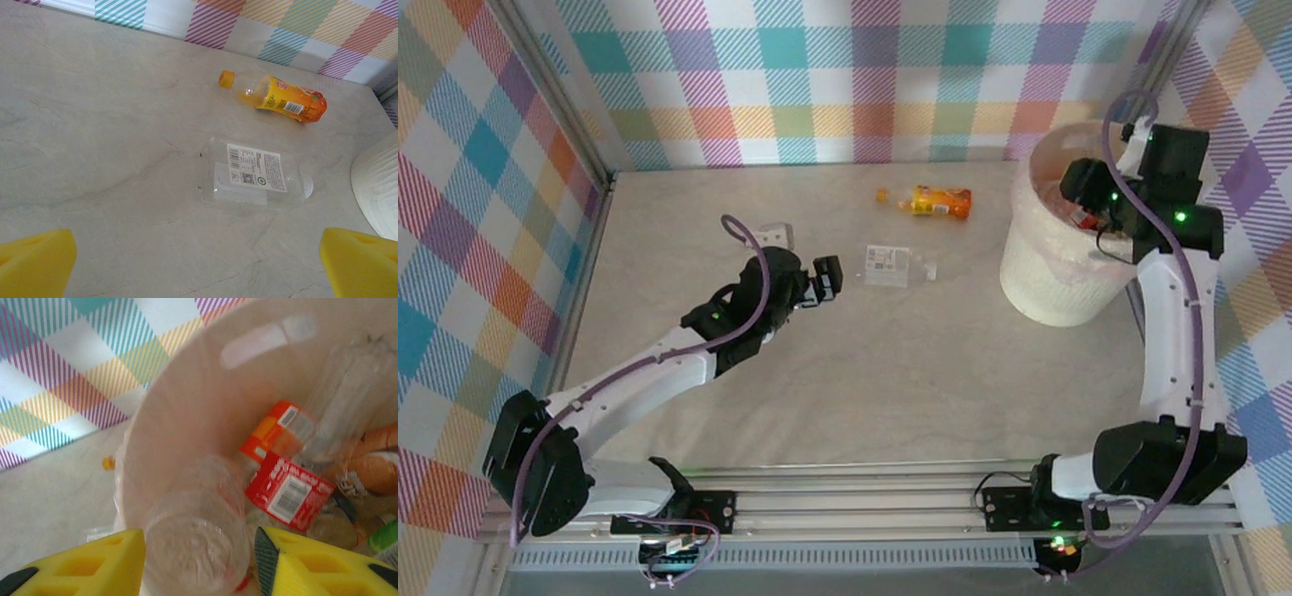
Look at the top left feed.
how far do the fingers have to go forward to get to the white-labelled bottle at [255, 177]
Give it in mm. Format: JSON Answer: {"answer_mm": 200}
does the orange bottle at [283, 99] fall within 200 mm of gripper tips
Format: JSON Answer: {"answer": false}
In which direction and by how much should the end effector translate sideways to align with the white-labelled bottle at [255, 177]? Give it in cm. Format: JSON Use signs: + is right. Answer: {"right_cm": 7.8}
